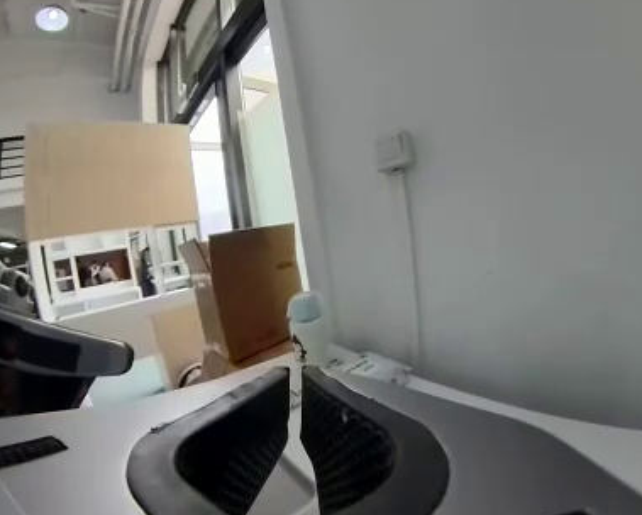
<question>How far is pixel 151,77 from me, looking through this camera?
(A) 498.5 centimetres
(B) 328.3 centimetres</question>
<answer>(B)</answer>
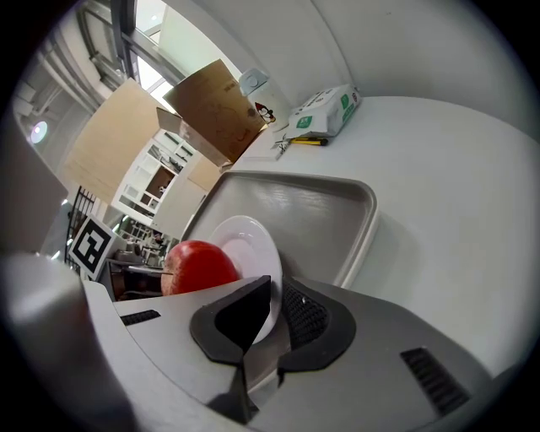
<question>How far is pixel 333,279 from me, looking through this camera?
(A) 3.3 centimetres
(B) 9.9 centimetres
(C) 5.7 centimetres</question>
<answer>(B)</answer>
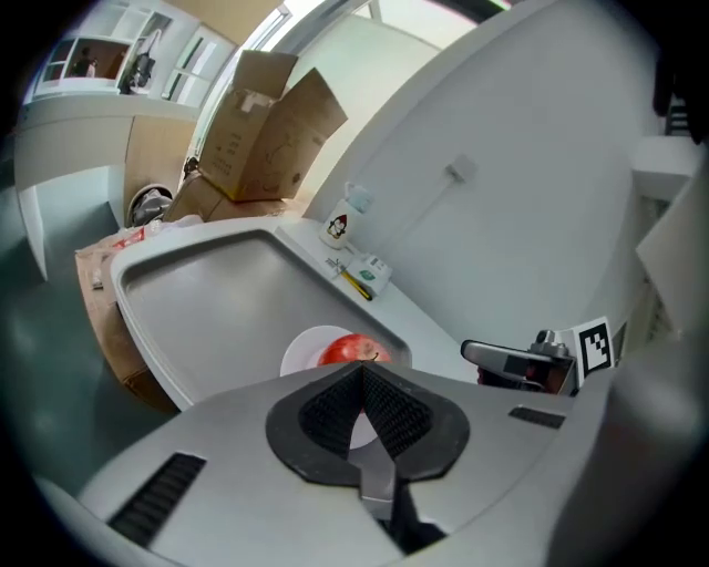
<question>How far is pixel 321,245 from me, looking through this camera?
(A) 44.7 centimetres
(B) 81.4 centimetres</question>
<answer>(A)</answer>
